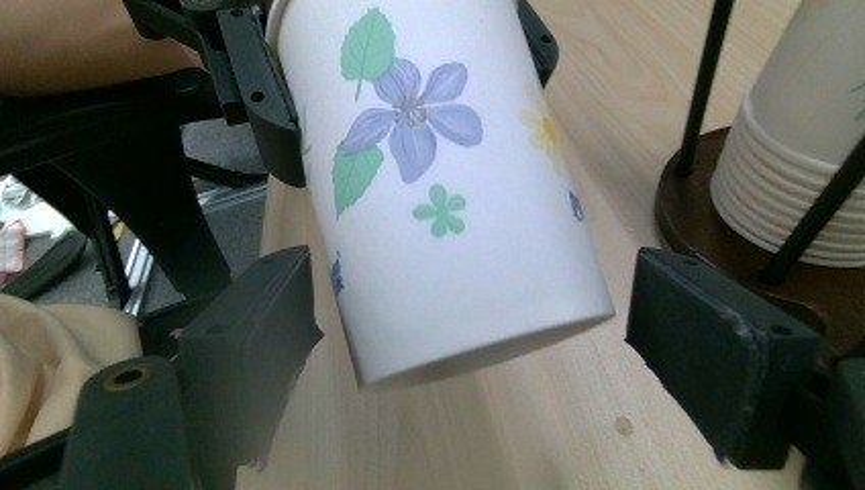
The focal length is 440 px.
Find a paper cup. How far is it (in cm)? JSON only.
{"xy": [466, 278], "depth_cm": 7.3}
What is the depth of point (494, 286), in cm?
7.2
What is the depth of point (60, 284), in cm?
128.4
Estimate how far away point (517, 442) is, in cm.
16.3
